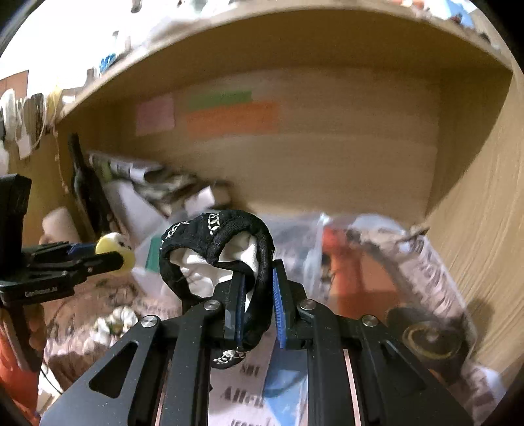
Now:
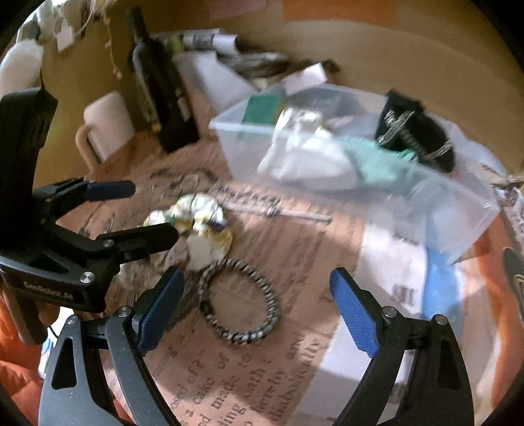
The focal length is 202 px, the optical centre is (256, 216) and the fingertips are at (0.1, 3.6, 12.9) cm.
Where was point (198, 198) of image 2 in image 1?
[125, 309]
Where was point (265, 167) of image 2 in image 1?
[165, 288]
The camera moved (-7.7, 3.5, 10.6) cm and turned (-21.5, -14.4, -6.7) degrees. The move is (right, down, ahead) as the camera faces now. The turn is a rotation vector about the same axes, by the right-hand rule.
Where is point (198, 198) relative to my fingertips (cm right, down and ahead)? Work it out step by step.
Match in image 1: (125, 309)
Lens distortion: too large to triangulate
Estimated depth ≈ 18.9 cm
Right of the camera ≈ -5.6 cm
Down from the camera ≈ -1.8 cm
From the fingertips = (right, down, depth) − fingertips = (-5.6, -1.8, 18.9) − (0.1, 3.6, 12.9) = (-5.7, -5.4, 6.0) cm
Between the fingers? no
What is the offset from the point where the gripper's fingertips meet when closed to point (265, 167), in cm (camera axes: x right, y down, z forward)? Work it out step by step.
Match in image 1: (165, 288)
Lens distortion: too large to triangulate
Estimated depth ≈ 17.9 cm
Right of the camera = (x − centre x) × depth ÷ focal length = (265 − 256) × 17.9 ÷ 202 = 0.8 cm
Down from the camera = (y − centre y) × depth ÷ focal length = (167 − 216) × 17.9 ÷ 202 = -4.3 cm
From the fingertips = (right, down, depth) − fingertips = (0.8, -4.3, 17.9) − (0.1, 3.6, 12.9) = (0.7, -7.9, 5.0) cm
Between the fingers? no
